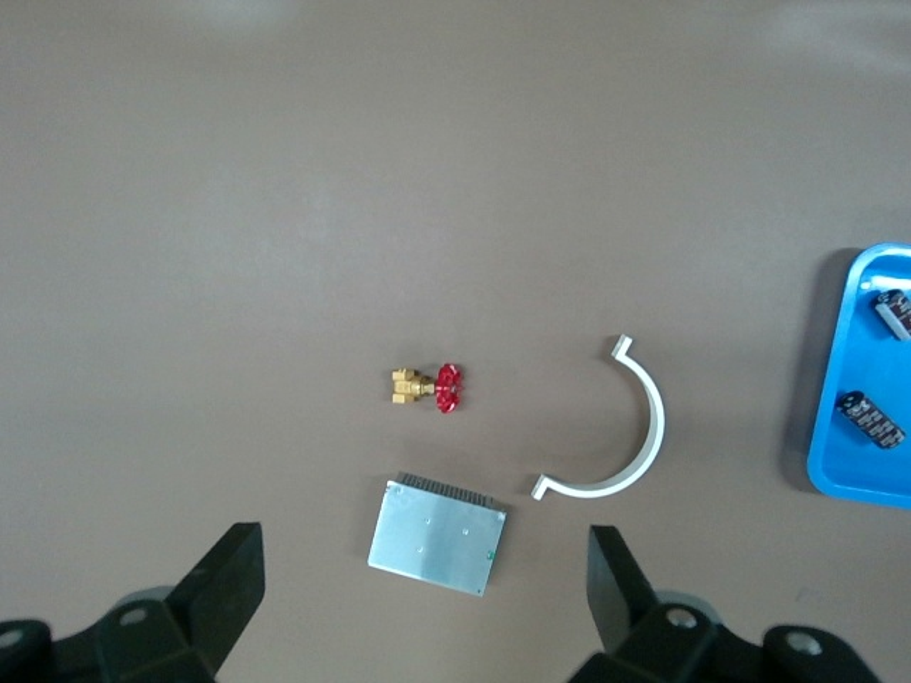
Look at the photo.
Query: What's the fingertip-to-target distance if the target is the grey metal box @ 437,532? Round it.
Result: Approx. 44 cm.
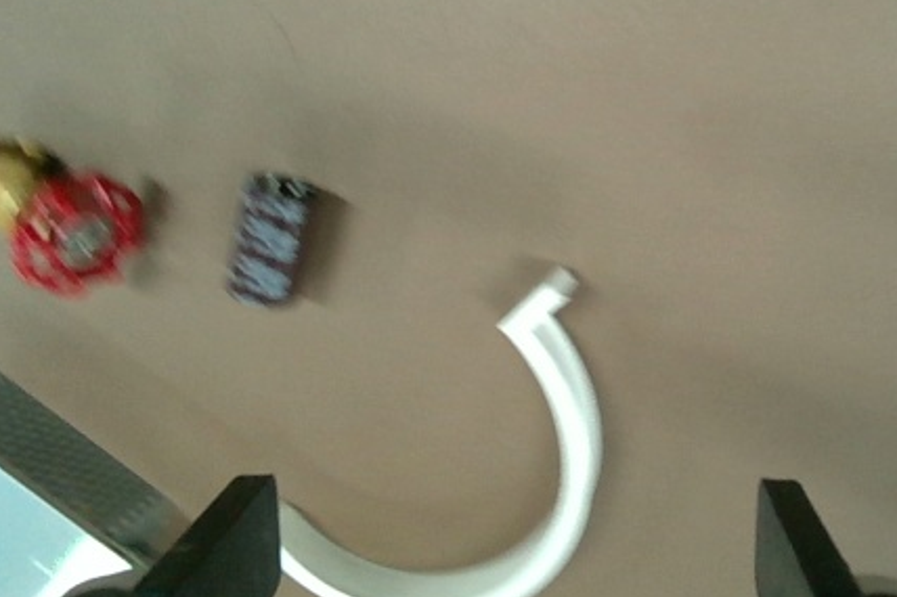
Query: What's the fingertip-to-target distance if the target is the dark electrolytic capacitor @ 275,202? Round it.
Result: Approx. 18 cm.
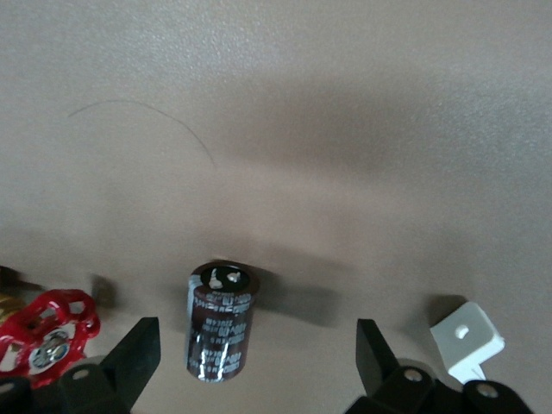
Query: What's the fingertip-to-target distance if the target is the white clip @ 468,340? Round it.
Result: Approx. 9 cm.
